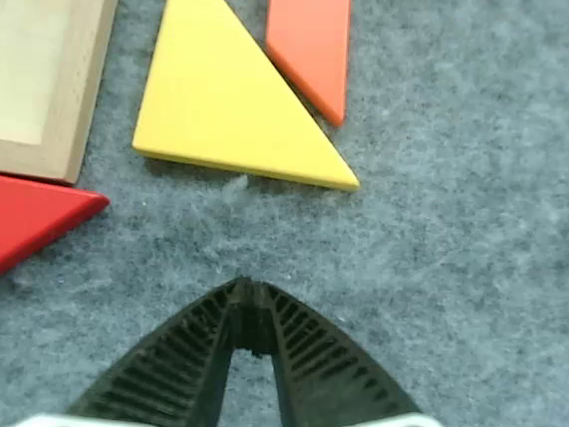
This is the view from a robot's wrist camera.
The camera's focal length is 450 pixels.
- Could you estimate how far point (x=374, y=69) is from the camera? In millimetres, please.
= 144
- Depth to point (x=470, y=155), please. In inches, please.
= 5.5
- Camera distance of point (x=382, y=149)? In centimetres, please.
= 13.9
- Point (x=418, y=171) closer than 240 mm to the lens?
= yes
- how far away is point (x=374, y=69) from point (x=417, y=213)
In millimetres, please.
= 48
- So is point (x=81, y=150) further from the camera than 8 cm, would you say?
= yes
